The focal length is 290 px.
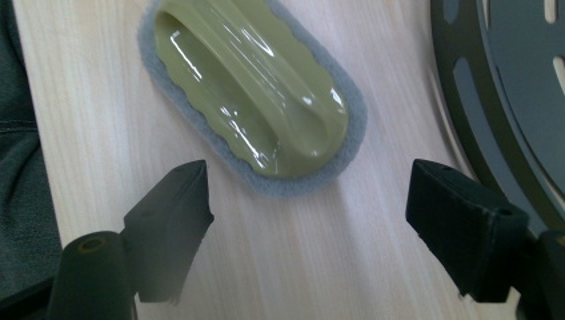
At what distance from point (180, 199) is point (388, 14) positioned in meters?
0.166

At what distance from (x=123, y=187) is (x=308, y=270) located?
12.1 cm

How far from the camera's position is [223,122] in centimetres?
14.5

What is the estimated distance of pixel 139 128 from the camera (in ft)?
0.571

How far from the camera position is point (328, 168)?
14.9cm

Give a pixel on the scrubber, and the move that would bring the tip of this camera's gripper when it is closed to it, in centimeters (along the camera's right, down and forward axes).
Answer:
(253, 100), offset (-2.2, -3.4, 2.0)

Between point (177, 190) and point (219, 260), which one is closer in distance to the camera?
point (177, 190)

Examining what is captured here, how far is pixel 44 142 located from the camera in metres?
0.174

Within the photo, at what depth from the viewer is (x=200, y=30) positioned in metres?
0.132

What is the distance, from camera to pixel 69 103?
0.574 ft

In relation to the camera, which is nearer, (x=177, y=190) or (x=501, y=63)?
(x=177, y=190)

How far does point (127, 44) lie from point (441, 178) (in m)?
0.185

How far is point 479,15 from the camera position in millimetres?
135

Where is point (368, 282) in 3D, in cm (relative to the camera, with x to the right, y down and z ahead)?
(5.1, 7.2, 17.0)

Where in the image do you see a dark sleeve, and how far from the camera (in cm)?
(19, 134), 25.6 cm

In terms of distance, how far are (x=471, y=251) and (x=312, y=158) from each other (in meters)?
0.076

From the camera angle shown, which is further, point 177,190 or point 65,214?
point 65,214

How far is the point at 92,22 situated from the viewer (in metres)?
0.176

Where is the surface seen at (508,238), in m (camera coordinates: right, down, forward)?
(0.052, 0.018, 0.065)
